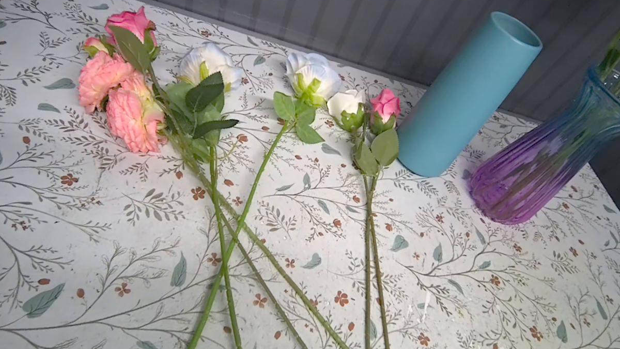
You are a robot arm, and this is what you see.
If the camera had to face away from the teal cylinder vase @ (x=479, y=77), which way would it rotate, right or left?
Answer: left
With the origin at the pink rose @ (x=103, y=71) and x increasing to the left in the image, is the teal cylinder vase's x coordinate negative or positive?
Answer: negative
